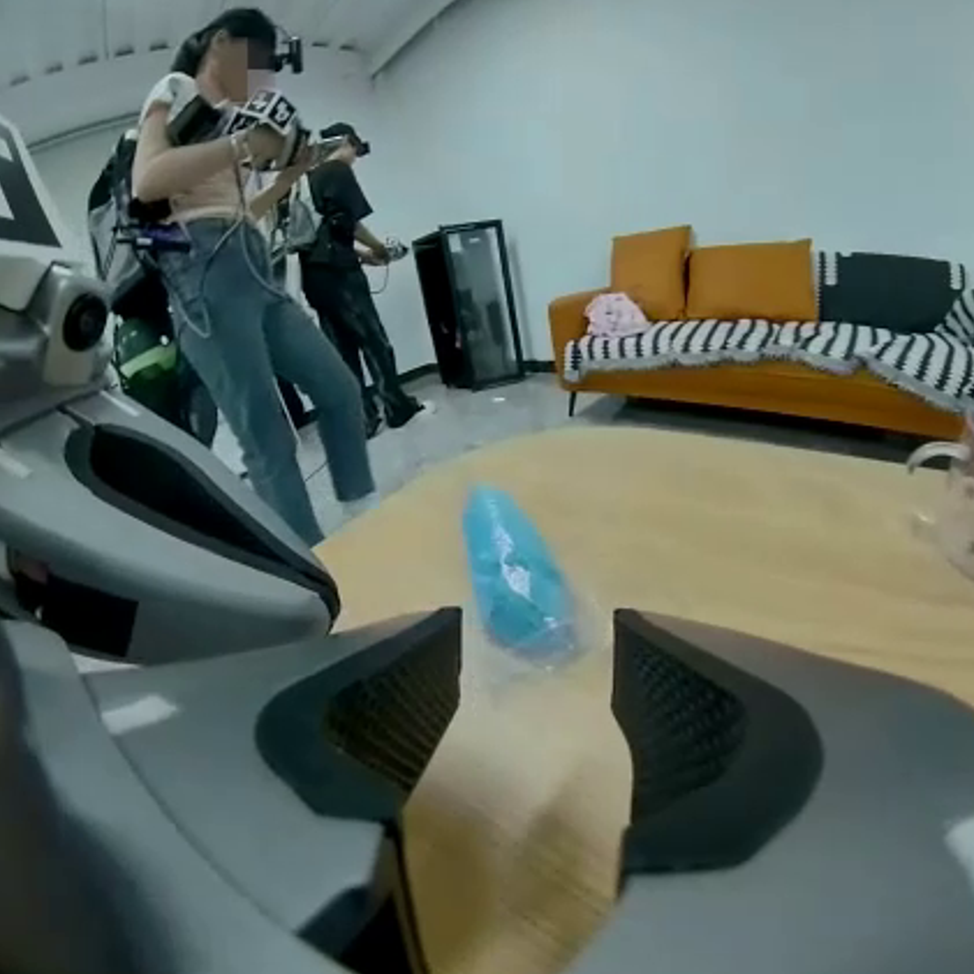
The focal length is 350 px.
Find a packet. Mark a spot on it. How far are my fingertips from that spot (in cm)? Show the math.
Where the fingertips would meet: at (516, 607), depth ≈ 10.7 cm
Packet: at (512, 567), depth ≈ 18.5 cm
Ahead = object depth - fingertip depth = 18.5 - 10.7 = 7.8 cm
Right of the fingertips ≈ -0.7 cm
Down from the fingertips ≈ 1.6 cm
Total distance = √(ahead² + right² + down²) = √(7.8² + (-0.7)² + 1.6²) = 8.0 cm
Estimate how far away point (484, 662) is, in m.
0.17
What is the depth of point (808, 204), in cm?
109.1
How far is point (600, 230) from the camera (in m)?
1.72
